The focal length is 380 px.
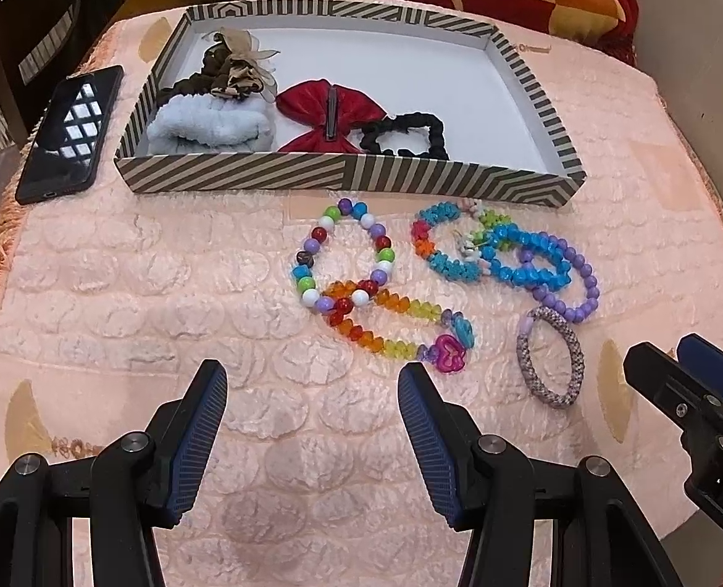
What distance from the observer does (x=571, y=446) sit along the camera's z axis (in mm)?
197

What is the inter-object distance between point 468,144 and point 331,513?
268mm

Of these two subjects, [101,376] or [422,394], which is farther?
[101,376]

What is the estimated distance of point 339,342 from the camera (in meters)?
0.201

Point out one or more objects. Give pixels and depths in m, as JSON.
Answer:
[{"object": "black scrunchie", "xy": [405, 133], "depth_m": 0.270}, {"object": "striped tray", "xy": [347, 173], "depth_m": 0.221}, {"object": "red bow", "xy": [328, 114], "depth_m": 0.239}, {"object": "pale blue scrunchie", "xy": [210, 123], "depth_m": 0.206}, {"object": "black phone", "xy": [71, 133], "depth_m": 0.223}]

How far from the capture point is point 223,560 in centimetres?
14.7

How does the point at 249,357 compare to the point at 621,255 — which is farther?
the point at 621,255

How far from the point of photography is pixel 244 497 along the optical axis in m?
0.162

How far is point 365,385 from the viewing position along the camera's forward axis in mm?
194

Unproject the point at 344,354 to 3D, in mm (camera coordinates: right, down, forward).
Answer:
(-9, 32, 199)

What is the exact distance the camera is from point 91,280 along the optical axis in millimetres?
189

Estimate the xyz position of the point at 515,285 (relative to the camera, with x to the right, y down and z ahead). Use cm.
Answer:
(9.9, -0.4, 23.1)

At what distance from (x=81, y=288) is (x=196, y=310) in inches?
3.16

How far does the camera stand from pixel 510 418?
0.198m

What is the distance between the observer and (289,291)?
0.208 meters

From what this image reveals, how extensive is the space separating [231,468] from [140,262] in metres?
0.130

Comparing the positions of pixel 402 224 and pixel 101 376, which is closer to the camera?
pixel 101 376

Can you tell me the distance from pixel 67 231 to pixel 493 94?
0.374 metres
